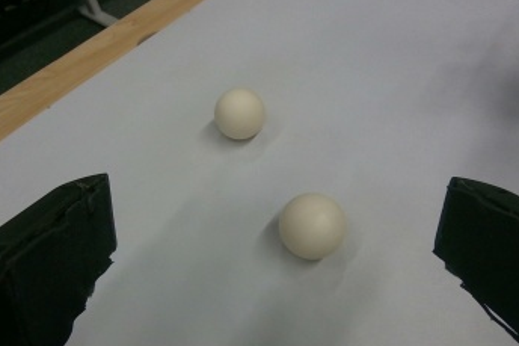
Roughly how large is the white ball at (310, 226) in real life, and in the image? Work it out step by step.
Physical size ≈ 3.8 cm
Edges: (289, 248), (335, 202)
Size in the image = sqrt((335 - 289)^2 + (248 - 202)^2) = 65 px
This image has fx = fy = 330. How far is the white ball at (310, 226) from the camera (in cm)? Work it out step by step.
Distance from the camera = focal length * physical size / size in the image = 330 * 3.8 / 65 = 19.3 cm
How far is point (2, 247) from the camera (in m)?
0.058
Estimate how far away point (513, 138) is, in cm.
25.2
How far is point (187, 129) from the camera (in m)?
0.284
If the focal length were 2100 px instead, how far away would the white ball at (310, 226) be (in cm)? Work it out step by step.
Distance from the camera = focal length * physical size / size in the image = 2100 * 3.8 / 65 = 122.8 cm
